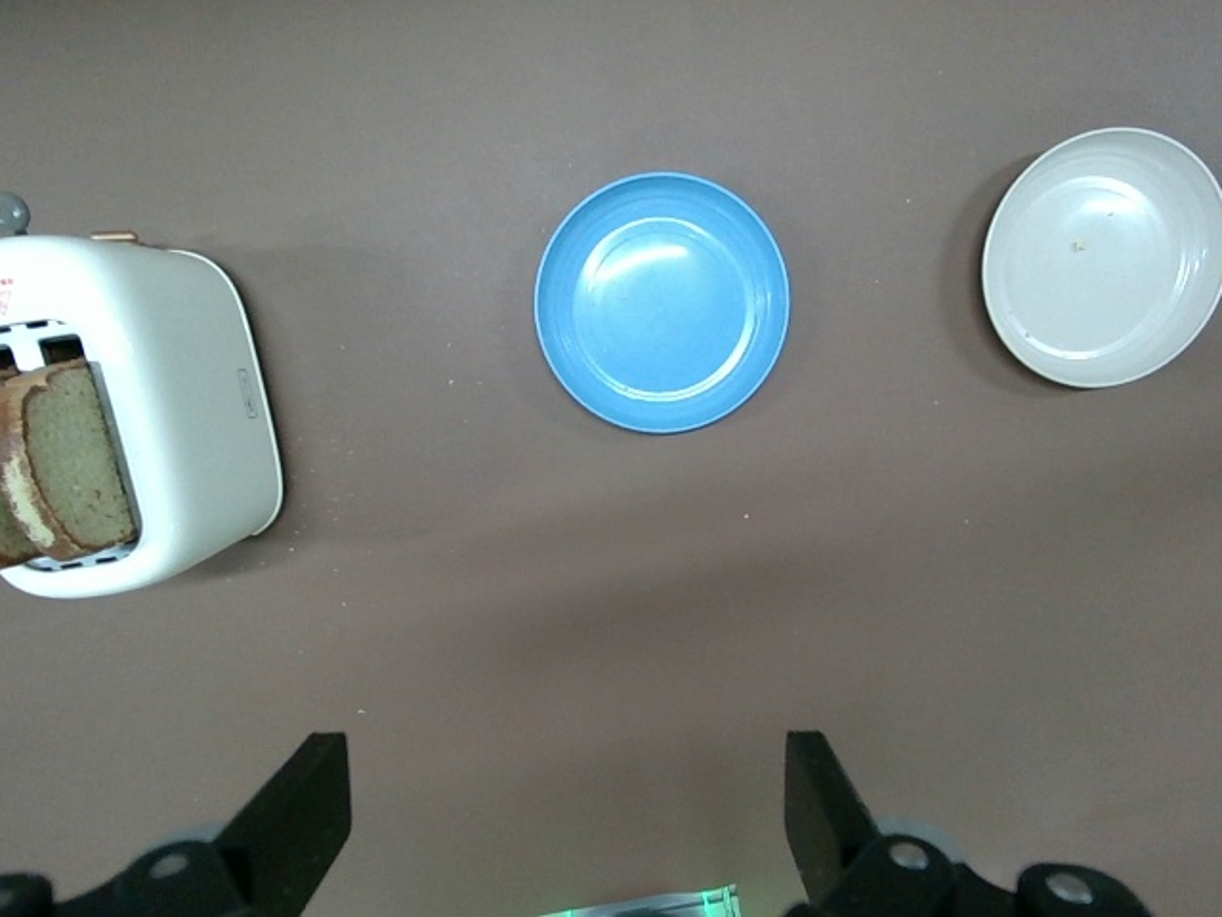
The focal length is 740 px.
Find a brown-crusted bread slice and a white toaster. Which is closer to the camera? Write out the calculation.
Brown-crusted bread slice: at (62, 482), depth ~ 40.2 cm
White toaster: at (155, 316), depth ~ 46.4 cm
Compare the depths: 40.2 < 46.4
Answer: brown-crusted bread slice
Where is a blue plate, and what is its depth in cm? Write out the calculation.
Position in the image: (663, 285)
Edge pixels: (661, 174), (661, 432)
Size in pixels = 432 - 174 = 258 px
Physical size ~ 19.8 cm
Distance from the camera = focal length * physical size / size in pixels = 740 * 19.8 / 258 = 56.8 cm
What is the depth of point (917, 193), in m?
0.59
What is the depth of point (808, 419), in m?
0.62
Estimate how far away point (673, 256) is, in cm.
58.3
